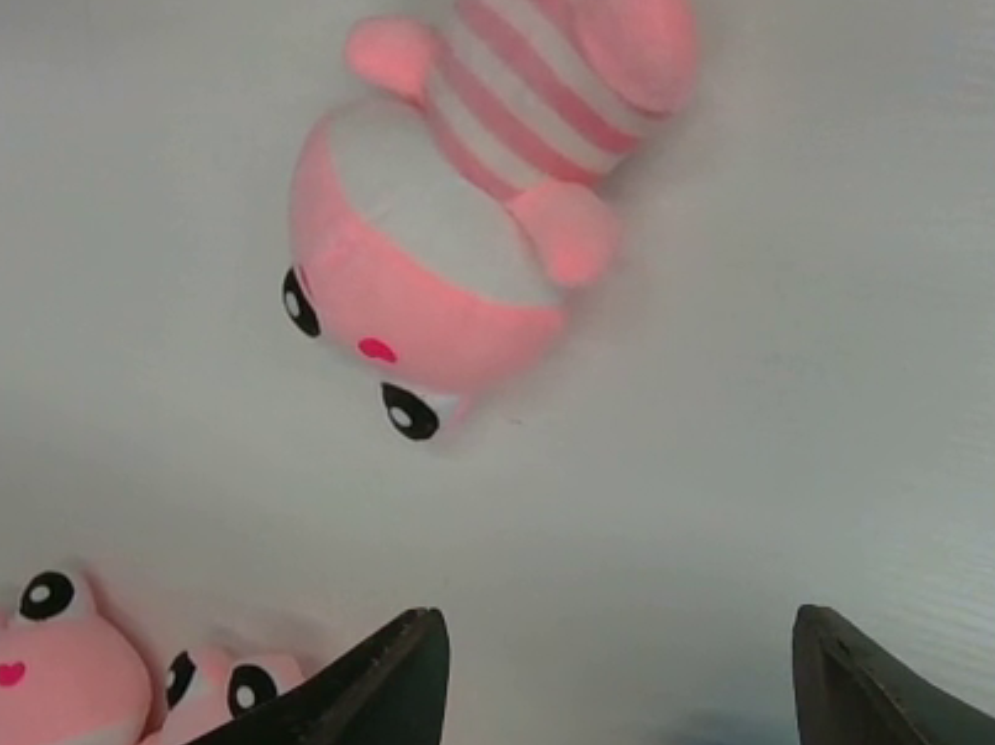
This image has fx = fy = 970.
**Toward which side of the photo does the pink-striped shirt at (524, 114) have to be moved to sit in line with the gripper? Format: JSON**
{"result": "right"}

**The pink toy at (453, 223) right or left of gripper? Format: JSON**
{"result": "left"}

